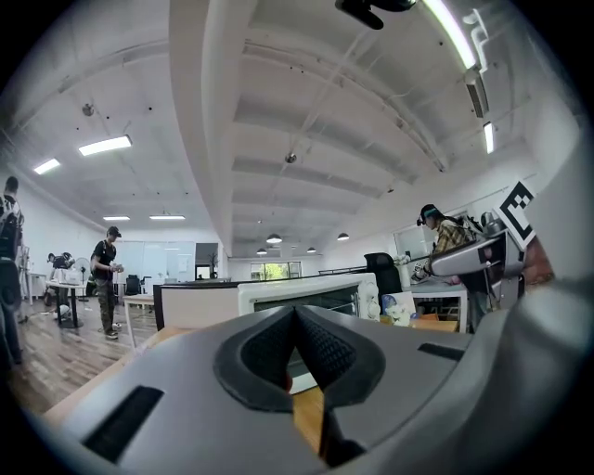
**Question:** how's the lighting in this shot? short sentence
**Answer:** The room is brightly lit by ceiling lights.

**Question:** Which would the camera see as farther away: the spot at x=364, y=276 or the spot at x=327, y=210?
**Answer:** The spot at x=327, y=210.

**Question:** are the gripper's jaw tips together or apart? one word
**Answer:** Together

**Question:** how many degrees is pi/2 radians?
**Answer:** 90 degrees

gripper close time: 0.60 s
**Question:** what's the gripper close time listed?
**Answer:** 0.60 s

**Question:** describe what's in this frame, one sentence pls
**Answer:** A fisheye view over a gripper's dark jaws shows a white oven-like appliance in a bright open workspace, with people standing at left and right.

